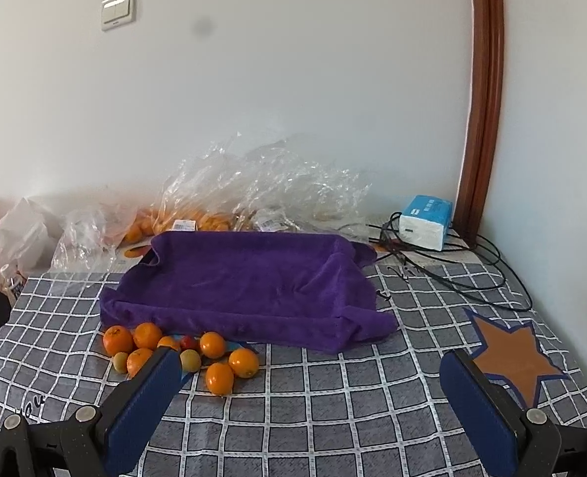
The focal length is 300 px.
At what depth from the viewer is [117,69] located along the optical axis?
0.514 metres

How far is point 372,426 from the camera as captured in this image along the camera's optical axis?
0.247m

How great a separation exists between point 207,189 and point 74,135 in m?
0.394

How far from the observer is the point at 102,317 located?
36.6cm

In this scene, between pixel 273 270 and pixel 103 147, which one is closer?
pixel 273 270

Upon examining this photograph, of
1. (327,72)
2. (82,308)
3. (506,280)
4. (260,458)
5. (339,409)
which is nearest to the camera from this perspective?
(260,458)

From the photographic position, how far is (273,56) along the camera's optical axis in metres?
0.530

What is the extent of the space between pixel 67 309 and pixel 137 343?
0.194 metres

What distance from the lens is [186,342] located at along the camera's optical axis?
13.10 inches

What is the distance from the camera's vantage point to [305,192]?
59.0cm

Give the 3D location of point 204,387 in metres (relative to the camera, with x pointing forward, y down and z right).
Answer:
(0.298, 0.163, -0.101)

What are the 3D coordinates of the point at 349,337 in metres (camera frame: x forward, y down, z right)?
(0.334, 0.114, 0.064)

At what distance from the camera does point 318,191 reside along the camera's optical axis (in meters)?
0.588

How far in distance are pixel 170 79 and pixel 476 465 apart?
77.9 centimetres

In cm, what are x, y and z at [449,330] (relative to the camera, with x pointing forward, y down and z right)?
(35.2, 11.9, 20.7)

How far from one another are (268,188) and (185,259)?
0.213 meters

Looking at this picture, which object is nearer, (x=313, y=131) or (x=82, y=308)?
(x=82, y=308)

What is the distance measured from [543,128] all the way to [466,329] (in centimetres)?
39.4

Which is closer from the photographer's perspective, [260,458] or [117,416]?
[117,416]

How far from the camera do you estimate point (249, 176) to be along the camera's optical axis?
1.989 feet

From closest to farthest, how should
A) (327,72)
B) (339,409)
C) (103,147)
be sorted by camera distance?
(339,409)
(327,72)
(103,147)

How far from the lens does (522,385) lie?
253 mm

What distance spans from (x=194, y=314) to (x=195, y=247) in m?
0.196
